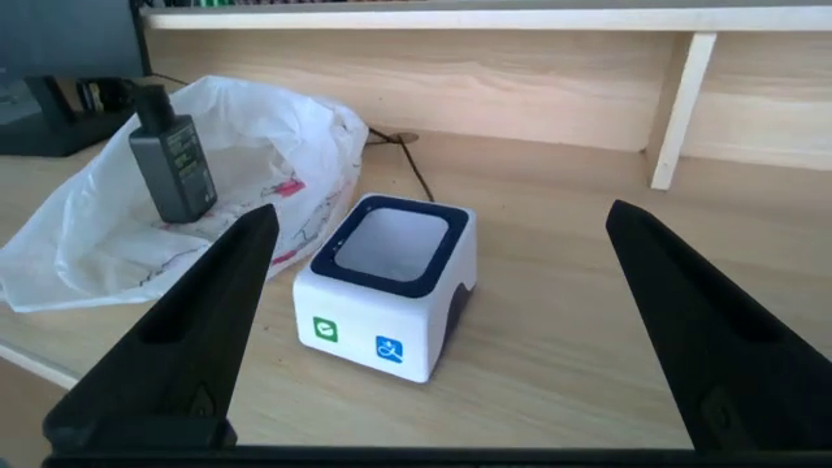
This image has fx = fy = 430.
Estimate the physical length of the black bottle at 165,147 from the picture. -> 14.0 cm
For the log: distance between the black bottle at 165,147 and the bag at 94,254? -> 12.1 cm
